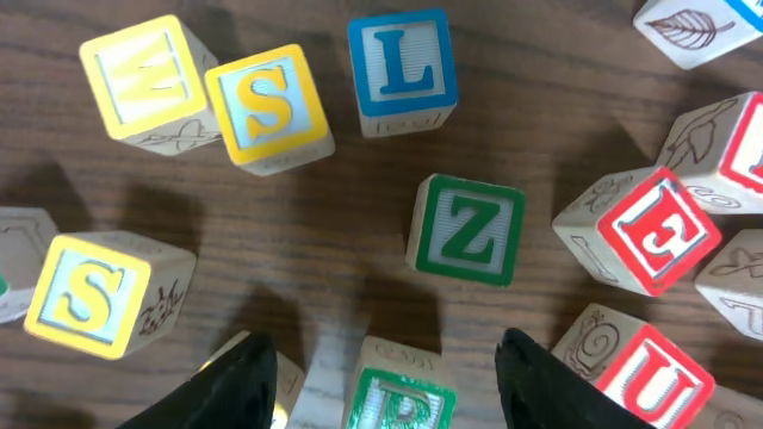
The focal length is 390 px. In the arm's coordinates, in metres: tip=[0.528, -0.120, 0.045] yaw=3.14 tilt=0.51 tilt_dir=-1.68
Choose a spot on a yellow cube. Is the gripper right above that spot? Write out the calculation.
Yellow cube: at (264, 93)
Where the gripper would land: (374, 312)
Gap right in the picture: about -0.034 m
Gap up in the picture: about 0.070 m
Picture right, in the arm's axes = (cos(yaw), sin(yaw)) = (cos(3.14), sin(3.14)) = (-1.000, 0.002)
Picture up, in the arm's axes = (-sin(yaw), cos(yaw)) = (-0.002, -1.000)
Move = gap right * picture right + gap up * picture up = -0.034 * (-1.000, 0.002) + 0.070 * (-0.002, -1.000) = (0.034, -0.070) m
New position = tip + move = (0.528, -0.120) + (0.034, -0.070) = (0.562, -0.190) m
Distance to move = sqrt(0.034^2 + (-0.070)^2) = 0.078 m
Lined up (within 0.02 m)? 0.078 >= 0.02, so no
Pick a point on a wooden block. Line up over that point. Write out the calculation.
Wooden block: at (147, 61)
Where the gripper would land: (374, 312)
Gap right in the picture: about -0.068 m
Gap up in the picture: about 0.079 m
Picture right, in the arm's axes = (cos(yaw), sin(yaw)) = (cos(3.14), sin(3.14)) = (-1.000, 0.002)
Picture up, in the arm's axes = (-sin(yaw), cos(yaw)) = (-0.002, -1.000)
Move = gap right * picture right + gap up * picture up = -0.068 * (-1.000, 0.002) + 0.079 * (-0.002, -1.000) = (0.068, -0.079) m
New position = tip + move = (0.528, -0.120) + (0.068, -0.079) = (0.596, -0.199) m
Distance to move = sqrt(0.068^2 + (-0.079)^2) = 0.104 m
Lined up to begin with (within 0.02 m)? 0.104 >= 0.02, so no
